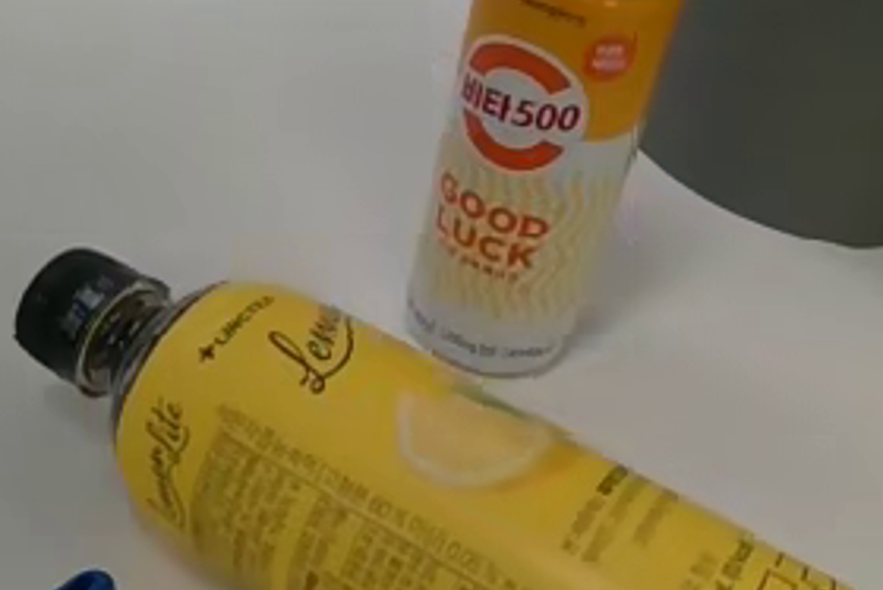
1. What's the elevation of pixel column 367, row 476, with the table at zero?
59 millimetres.
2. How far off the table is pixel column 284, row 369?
64 millimetres.
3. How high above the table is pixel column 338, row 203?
0 millimetres.
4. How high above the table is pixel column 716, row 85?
46 millimetres.
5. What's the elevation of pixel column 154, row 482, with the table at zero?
37 millimetres.
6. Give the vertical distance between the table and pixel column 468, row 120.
82 millimetres.
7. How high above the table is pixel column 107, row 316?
45 millimetres.
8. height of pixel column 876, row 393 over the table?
0 millimetres.
